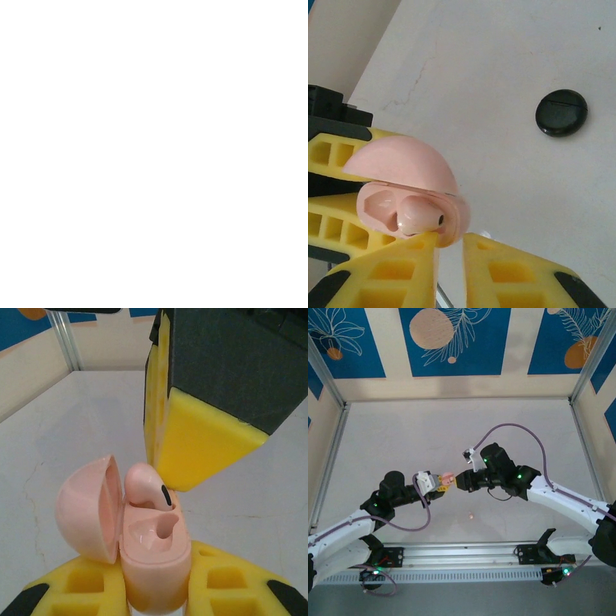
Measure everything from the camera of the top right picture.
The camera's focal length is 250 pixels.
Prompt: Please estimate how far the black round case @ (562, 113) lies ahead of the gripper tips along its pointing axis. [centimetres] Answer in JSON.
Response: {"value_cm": 17.1}

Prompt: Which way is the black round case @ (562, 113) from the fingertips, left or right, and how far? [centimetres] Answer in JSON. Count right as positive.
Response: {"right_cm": 11.0}

